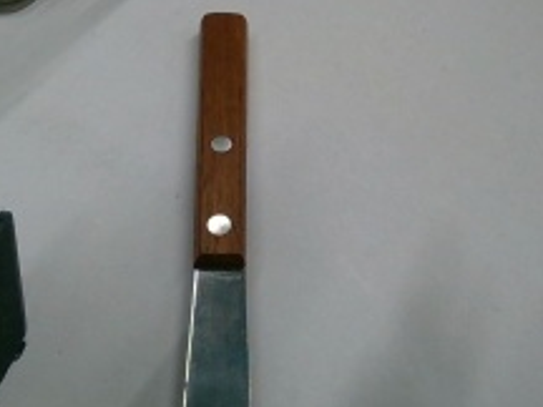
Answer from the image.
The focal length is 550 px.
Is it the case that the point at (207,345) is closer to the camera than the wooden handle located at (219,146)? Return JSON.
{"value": true}
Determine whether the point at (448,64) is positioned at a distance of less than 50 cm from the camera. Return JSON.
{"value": true}
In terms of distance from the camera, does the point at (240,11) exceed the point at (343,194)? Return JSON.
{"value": true}
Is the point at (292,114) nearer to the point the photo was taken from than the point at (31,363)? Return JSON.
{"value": false}
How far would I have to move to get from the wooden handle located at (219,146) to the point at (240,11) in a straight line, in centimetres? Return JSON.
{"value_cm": 7.7}
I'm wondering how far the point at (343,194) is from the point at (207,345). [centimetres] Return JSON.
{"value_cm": 6.0}
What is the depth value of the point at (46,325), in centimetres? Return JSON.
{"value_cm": 12.9}
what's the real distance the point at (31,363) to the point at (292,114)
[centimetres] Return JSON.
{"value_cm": 10.4}
